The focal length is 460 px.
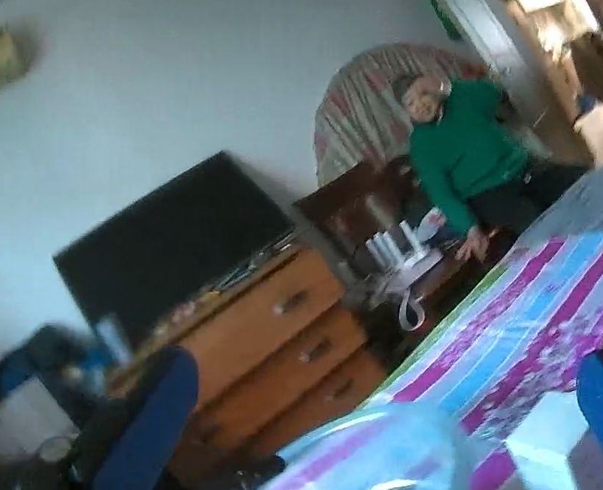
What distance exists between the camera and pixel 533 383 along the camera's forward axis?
1.972ft

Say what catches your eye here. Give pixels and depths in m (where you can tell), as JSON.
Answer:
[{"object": "bin", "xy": [433, 454]}, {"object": "white box", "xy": [565, 468], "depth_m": 0.251}]

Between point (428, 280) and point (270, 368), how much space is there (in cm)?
71.7

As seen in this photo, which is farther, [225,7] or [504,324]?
[225,7]

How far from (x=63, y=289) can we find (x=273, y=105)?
48.39 inches

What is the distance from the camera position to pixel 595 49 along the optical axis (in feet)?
10.703

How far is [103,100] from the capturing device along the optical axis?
5.805 feet

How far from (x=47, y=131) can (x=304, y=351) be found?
4.499 ft

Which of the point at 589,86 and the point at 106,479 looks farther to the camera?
the point at 589,86

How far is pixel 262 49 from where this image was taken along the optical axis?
208.6 centimetres

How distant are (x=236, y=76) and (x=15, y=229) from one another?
1194 millimetres

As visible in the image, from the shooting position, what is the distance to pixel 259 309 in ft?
4.360

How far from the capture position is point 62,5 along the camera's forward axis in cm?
172.5

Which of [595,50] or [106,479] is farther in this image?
[595,50]

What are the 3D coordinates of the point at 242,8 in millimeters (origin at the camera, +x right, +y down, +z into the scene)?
(-341, -1186, 2079)

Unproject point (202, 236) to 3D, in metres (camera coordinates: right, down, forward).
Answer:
(-0.371, -0.032, 1.680)

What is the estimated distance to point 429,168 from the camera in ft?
6.009

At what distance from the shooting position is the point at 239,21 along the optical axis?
2.062 metres
